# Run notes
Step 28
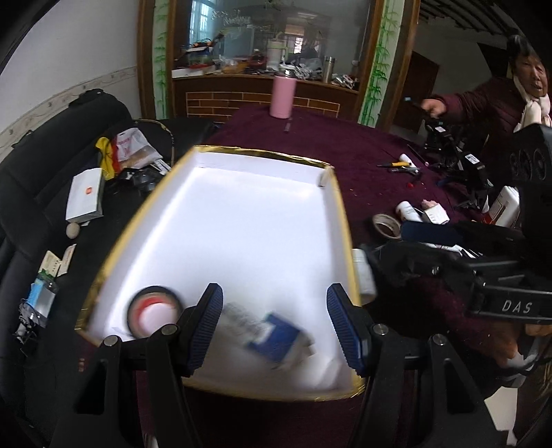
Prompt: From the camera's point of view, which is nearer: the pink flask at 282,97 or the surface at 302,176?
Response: The surface at 302,176.

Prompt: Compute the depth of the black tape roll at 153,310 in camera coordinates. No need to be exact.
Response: 155 millimeters.

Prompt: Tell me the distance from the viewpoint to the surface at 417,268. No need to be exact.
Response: 102 millimeters.

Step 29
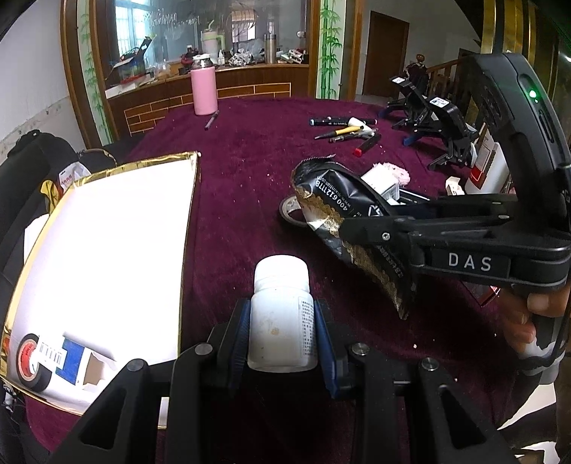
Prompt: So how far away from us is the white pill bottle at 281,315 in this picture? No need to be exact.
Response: 102 millimeters.

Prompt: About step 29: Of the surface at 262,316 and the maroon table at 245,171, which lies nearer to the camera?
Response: The surface at 262,316.

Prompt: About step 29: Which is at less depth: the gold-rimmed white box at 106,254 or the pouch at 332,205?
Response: The pouch.

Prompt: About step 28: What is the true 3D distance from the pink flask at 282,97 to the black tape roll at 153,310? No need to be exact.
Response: 644 millimeters.

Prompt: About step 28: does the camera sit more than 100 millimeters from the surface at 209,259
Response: Yes.

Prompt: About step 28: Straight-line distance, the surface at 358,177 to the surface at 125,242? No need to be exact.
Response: 411 millimeters.

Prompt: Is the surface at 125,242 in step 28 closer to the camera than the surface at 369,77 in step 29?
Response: Yes.

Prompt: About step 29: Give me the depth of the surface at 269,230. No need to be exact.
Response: 254 millimeters.

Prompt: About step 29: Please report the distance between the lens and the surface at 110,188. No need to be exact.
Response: 266 millimeters.

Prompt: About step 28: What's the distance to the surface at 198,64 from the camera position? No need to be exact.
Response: 907 millimeters.

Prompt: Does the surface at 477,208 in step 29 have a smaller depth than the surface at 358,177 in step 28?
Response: Yes.

